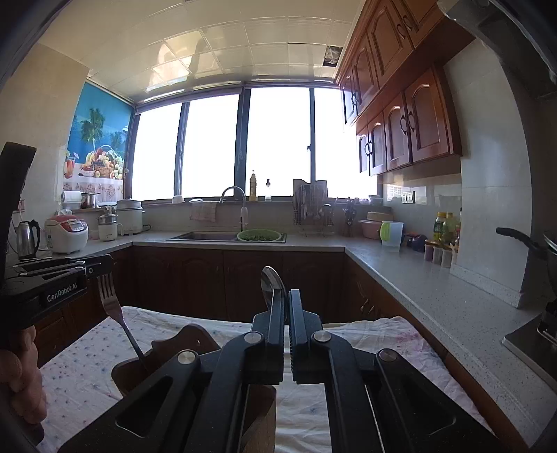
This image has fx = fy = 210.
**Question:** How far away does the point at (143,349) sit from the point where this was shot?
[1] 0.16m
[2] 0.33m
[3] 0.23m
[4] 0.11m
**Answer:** [2]

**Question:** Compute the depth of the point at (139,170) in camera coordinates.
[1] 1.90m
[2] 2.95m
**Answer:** [1]

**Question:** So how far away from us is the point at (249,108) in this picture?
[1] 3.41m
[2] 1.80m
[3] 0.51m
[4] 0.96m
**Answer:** [2]

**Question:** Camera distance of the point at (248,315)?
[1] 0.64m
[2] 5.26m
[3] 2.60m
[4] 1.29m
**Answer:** [4]

